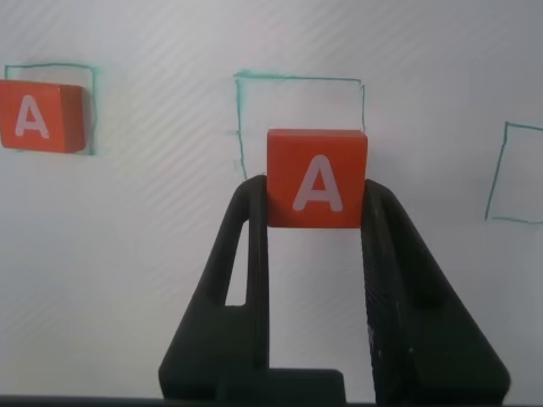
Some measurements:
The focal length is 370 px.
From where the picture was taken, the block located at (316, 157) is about 0.110 meters away.
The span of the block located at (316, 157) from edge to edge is 0.030 meters.
